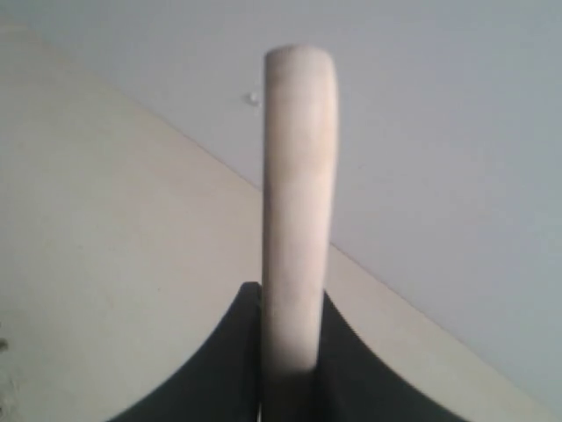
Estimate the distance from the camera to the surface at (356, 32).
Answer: 0.454 m
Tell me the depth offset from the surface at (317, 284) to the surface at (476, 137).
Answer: 0.351 m
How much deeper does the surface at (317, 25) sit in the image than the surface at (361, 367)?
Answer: 0.400 m
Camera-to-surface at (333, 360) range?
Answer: 0.080 m
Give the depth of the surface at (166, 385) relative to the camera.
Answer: 0.071 m
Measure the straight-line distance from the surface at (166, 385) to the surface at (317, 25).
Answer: 0.464 m
